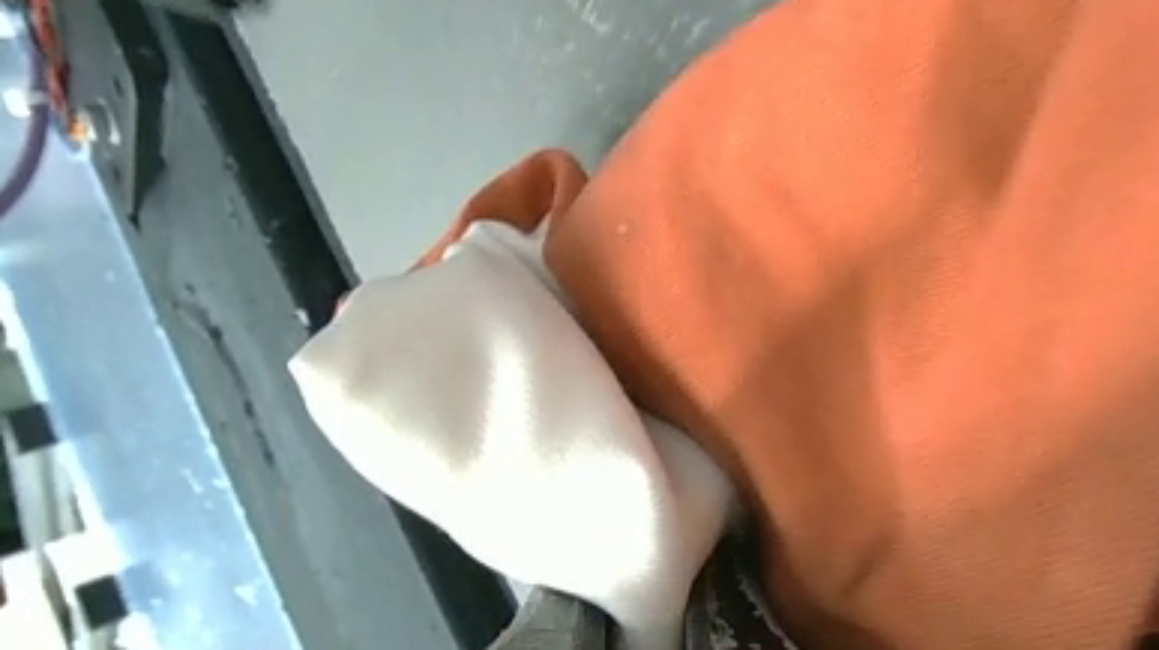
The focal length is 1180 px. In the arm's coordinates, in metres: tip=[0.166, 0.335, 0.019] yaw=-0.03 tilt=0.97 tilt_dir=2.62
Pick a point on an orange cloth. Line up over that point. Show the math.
Orange cloth: pixel (1145, 253)
Going straight down, the gripper lands at: (713, 531)
Offset right in the picture: about 0.063 m
Offset up in the picture: about 0.062 m
Picture right, in the arm's axes = (cos(yaw), sin(yaw)) = (cos(-0.03), sin(-0.03)) = (1.000, -0.030)
Picture up, in the arm's axes = (-sin(yaw), cos(yaw)) = (0.030, 1.000)
Move = offset right * picture right + offset up * picture up = 0.063 * (1.000, -0.030) + 0.062 * (0.030, 1.000) = (0.065, 0.060) m
Target = tip + move = (0.166, 0.335) + (0.065, 0.060) = (0.231, 0.395) m
Distance to move = sqrt(0.065^2 + 0.060^2) = 0.088 m
Lined up to begin with (within 0.02 m)? 0.088 >= 0.02, so no
